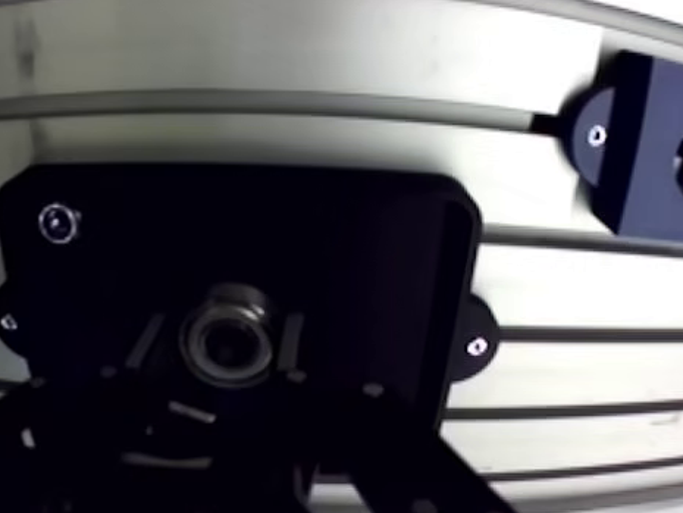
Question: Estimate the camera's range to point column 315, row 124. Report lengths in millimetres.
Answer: 214

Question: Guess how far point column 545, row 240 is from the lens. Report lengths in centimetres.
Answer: 24.3

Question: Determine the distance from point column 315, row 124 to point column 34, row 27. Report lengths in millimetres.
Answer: 123

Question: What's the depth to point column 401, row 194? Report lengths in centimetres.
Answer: 21.7

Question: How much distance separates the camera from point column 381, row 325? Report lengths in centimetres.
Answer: 24.2

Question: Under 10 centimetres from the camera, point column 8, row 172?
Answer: Nope

